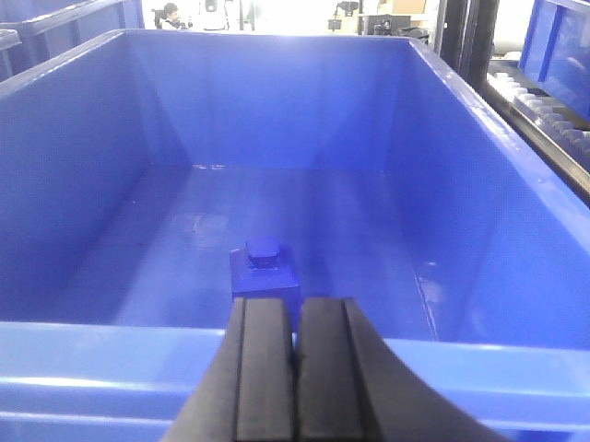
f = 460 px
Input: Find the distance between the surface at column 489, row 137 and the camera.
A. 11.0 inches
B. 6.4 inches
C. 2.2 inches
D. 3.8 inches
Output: A
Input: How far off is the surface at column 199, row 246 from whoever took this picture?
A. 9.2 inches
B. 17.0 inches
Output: B
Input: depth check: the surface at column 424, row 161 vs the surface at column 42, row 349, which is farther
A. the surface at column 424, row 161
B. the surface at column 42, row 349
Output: A
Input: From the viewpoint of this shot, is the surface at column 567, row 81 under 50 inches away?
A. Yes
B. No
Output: A
